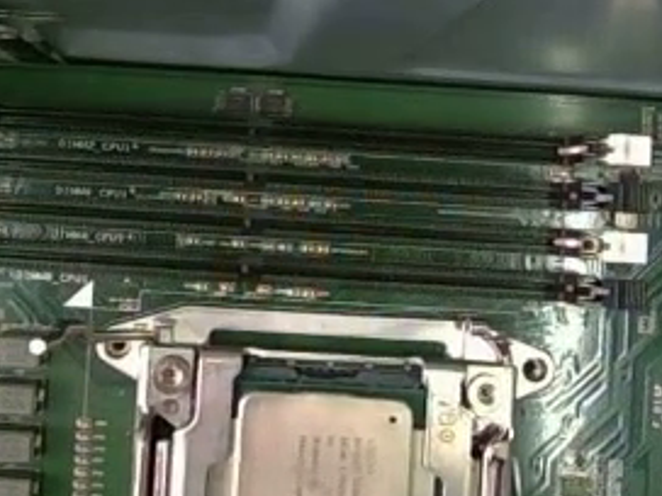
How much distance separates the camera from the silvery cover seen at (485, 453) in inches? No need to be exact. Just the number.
9

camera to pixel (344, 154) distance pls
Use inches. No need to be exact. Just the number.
9

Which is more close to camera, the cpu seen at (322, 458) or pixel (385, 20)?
pixel (385, 20)

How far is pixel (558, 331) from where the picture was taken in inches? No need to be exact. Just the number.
9

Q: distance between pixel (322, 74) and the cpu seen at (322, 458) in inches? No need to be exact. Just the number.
3

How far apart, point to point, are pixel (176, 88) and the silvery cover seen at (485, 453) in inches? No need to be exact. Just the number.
4

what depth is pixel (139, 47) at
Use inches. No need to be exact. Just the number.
8

